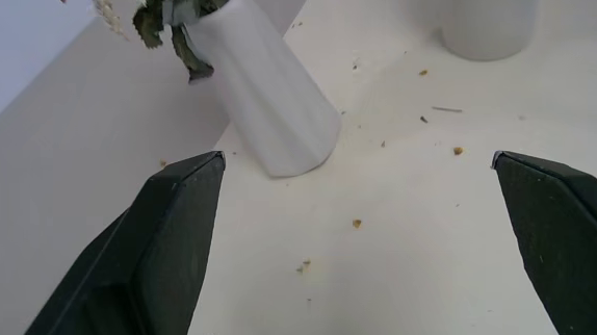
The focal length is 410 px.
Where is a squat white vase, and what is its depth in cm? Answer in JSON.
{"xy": [279, 109], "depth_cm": 28.5}
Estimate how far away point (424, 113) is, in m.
0.327
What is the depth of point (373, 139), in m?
0.328
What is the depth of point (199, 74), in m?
0.265
